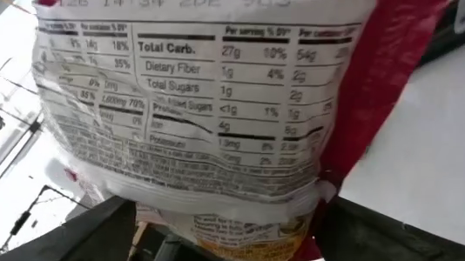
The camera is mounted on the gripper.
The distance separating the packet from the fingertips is 5.5 cm.
